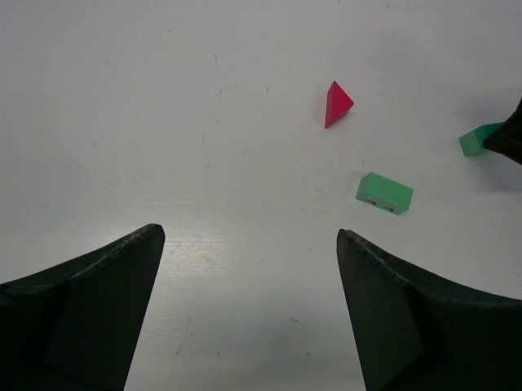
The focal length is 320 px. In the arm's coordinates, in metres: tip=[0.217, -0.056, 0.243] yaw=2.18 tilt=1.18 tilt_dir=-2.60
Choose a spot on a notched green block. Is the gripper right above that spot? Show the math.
Notched green block: pixel (378, 191)
Spot straight below the gripper: (225, 269)
Gap right in the image ≈ 0.180 m
Gap up in the image ≈ 0.094 m
Image right, in the arm's axes = (cos(yaw), sin(yaw)) = (cos(2.18), sin(2.18)) = (-0.572, 0.820)
Image up, in the arm's axes = (-sin(yaw), cos(yaw)) = (-0.820, -0.572)
Move = gap right · image right + gap up · image up = 0.180 · (-0.572, 0.820) + 0.094 · (-0.820, -0.572) = (-0.180, 0.094) m
Target = tip + move = (0.217, -0.056) + (-0.180, 0.094) = (0.037, 0.038) m
Distance to move = √((-0.180)² + 0.094²) = 0.203 m
Lined up (within 0.02 m)? 0.203 ≥ 0.02, so no
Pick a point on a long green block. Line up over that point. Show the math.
Long green block: pixel (471, 142)
Spot straight below the gripper: (225, 269)
Gap right in the image ≈ 0.332 m
Gap up in the image ≈ 0.175 m
Image right, in the arm's axes = (cos(yaw), sin(yaw)) = (cos(2.18), sin(2.18)) = (-0.572, 0.820)
Image up, in the arm's axes = (-sin(yaw), cos(yaw)) = (-0.820, -0.572)
Move = gap right · image right + gap up · image up = 0.332 · (-0.572, 0.820) + 0.175 · (-0.820, -0.572) = (-0.333, 0.172) m
Target = tip + move = (0.217, -0.056) + (-0.333, 0.172) = (-0.116, 0.116) m
Distance to move = √((-0.333)² + 0.172²) = 0.375 m
Lined up to begin with (within 0.02 m)? 0.375 ≥ 0.02, so no
